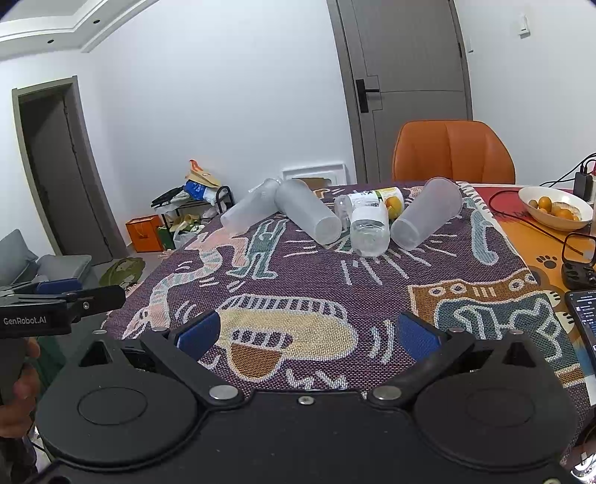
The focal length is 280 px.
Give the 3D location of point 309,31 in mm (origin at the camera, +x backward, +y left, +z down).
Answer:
(-1413, -21, -1408)

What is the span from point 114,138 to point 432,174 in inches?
101.71

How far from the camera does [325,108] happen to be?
5.487 feet

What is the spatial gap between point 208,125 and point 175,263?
171.1 cm

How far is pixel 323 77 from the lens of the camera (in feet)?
5.140

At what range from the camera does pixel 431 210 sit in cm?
40.5

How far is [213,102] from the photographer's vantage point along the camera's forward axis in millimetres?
1762

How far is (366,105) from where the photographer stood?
1601mm

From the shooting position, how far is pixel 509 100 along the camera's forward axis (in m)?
0.933

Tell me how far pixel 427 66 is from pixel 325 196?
1434 millimetres

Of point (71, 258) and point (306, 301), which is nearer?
point (306, 301)

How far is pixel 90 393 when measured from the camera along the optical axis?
0.143ft

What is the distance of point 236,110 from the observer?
177.3 cm

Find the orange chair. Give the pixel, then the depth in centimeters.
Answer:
[453,151], 84.8 centimeters

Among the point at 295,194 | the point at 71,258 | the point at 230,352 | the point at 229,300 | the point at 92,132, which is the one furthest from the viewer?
the point at 92,132

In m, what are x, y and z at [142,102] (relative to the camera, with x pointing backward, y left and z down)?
(-1.799, 1.368, -1.214)

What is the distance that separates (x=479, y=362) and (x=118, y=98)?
2.792 meters

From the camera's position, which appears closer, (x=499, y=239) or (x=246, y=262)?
(x=499, y=239)
